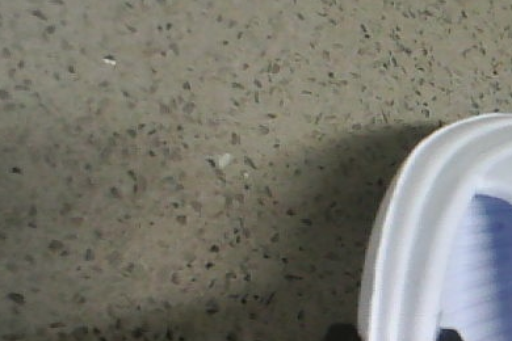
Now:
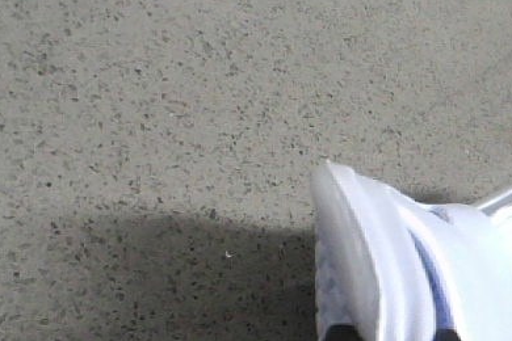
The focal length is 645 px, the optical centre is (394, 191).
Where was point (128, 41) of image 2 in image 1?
out of view
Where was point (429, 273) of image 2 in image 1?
moved
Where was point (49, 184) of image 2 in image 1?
out of view
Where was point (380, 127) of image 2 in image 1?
out of view
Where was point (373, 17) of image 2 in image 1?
out of view
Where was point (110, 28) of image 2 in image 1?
out of view
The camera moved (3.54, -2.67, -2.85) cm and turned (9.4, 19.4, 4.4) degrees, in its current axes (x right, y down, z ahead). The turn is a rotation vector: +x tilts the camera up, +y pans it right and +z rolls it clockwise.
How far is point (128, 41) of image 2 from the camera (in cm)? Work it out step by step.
Match in image 1: out of view, so can't triangulate
Depth ≈ 28.0 cm
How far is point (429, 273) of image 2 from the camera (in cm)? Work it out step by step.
Match in image 1: it moved, so can't triangulate
Depth ≈ 13.5 cm
